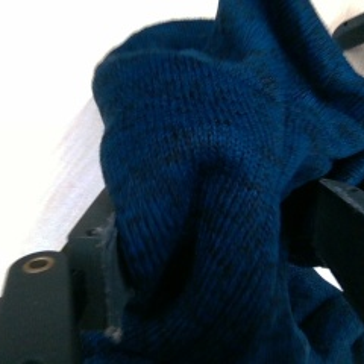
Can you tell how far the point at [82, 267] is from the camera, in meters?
It's about 0.072 m away.

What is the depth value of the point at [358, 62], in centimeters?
The point at [358, 62] sits about 25.4 cm away.

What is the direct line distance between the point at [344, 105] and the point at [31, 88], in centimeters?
Somewhere around 20.3 cm.

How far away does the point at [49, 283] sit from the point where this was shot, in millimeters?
62 mm.

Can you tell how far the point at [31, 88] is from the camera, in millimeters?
The depth is 229 mm.

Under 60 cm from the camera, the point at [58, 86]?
yes

